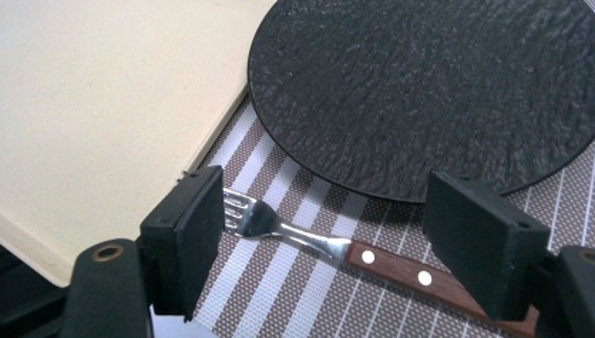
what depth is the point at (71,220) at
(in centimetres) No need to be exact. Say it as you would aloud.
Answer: Twenty centimetres
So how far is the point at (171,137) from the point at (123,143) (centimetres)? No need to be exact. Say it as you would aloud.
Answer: Four centimetres
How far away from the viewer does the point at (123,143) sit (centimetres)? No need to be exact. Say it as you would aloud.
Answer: Twenty-two centimetres
